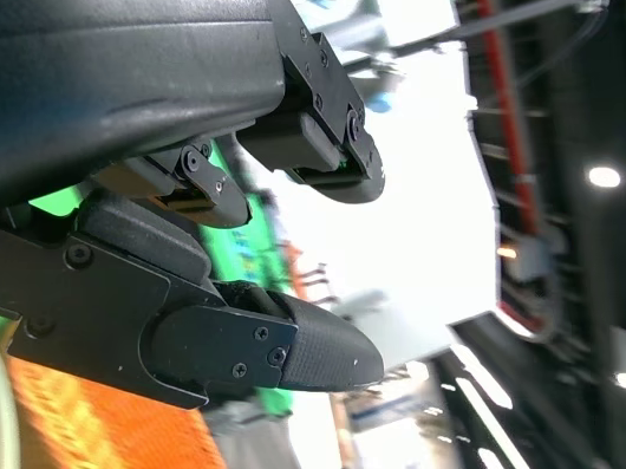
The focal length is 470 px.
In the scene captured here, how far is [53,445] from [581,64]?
3.36m

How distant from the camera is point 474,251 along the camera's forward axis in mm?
2255

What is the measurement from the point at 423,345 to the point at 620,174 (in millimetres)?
2249

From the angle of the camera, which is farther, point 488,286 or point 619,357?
point 619,357

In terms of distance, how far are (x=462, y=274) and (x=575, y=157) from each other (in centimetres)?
147.4

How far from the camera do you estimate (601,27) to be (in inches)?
104.07

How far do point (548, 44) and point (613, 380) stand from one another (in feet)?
7.69

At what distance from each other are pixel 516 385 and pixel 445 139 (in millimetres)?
3502

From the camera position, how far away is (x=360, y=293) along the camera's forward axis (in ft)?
5.57

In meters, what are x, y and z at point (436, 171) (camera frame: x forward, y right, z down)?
(2.037, 0.533, -0.271)

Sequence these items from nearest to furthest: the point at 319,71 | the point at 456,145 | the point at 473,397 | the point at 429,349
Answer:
the point at 319,71 < the point at 429,349 < the point at 456,145 < the point at 473,397

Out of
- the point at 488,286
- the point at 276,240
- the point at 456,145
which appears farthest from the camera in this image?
the point at 488,286

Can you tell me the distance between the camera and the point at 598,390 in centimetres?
362.7

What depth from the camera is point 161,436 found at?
46.4 cm

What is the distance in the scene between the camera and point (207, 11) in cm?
6.3

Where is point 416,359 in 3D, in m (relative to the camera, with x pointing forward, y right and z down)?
(1.328, 0.291, 0.353)

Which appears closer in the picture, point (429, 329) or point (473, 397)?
point (429, 329)

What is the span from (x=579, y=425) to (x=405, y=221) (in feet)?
10.29

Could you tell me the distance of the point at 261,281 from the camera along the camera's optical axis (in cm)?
111.9

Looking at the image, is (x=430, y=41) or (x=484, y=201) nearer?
(x=430, y=41)

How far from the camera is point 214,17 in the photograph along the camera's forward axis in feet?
0.21

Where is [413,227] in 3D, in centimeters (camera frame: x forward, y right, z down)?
(215.7, 46.1, -3.3)

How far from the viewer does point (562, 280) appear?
3.79m
